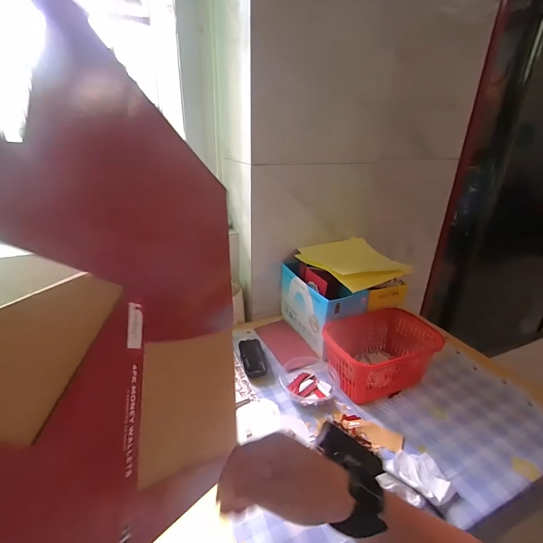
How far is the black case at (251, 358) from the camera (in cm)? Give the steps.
Edge pixels: (247, 339), (258, 378)
Real size ≈ 9.2 cm
Apparent size = √((258 − 247)² + (378 − 339)²) = 41 px
Focal length ≈ 310 px
Depth = focal length × real size / apparent size = 310 × 9.2 / 41 = 69.6 cm
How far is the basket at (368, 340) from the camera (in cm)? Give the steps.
Edge pixels: (329, 368), (444, 338)
Real size ≈ 25.3 cm
Apparent size = √((444 − 329)² + (368 − 338)²) = 119 px
Depth = focal length × real size / apparent size = 310 × 25.3 / 119 = 65.9 cm
